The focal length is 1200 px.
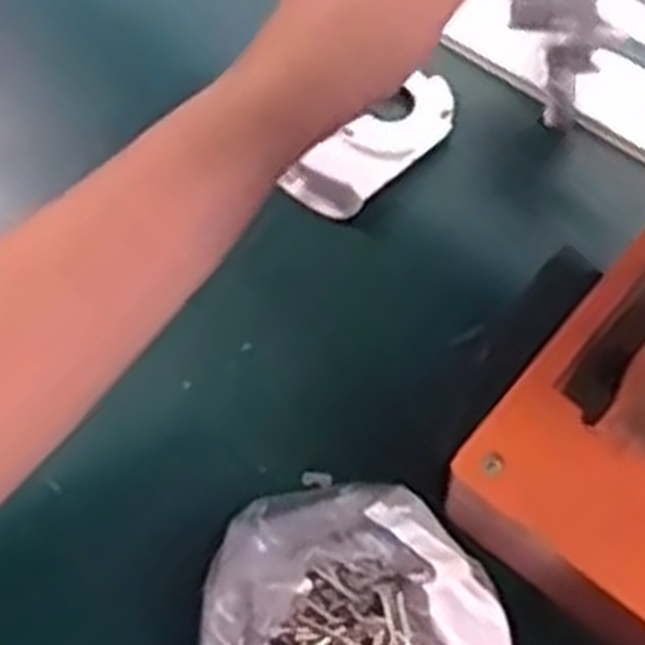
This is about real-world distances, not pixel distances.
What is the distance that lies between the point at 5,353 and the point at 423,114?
0.722 feet

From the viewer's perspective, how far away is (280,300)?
483 millimetres

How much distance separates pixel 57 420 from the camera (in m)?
0.401

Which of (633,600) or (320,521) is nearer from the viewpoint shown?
(633,600)

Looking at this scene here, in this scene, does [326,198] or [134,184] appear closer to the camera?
[134,184]

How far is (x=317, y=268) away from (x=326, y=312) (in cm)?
2.0

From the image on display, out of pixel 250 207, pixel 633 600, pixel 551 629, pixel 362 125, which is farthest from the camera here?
pixel 362 125

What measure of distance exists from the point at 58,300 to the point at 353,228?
156 mm

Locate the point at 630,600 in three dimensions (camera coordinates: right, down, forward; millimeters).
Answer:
(92, 82, 366)

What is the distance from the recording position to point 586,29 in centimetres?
48.3

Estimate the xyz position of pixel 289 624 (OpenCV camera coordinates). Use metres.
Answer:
(-0.011, 0.099, 0.404)

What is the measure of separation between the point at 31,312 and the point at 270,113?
99 millimetres

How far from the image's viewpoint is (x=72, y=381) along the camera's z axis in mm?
395

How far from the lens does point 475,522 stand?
1.317 ft

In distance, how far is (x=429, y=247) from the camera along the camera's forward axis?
503 millimetres

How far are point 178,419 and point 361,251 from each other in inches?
3.97

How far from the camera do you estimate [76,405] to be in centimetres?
40.3

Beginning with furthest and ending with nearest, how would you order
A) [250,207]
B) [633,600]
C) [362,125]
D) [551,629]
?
[362,125] → [551,629] → [250,207] → [633,600]

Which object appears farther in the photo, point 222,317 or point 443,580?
point 222,317

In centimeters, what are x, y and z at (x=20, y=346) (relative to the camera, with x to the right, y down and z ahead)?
(-9.4, 0.7, 37.6)

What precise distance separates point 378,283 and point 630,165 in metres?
0.129

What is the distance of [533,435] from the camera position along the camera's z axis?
1.239 ft

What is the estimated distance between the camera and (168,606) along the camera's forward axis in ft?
1.454
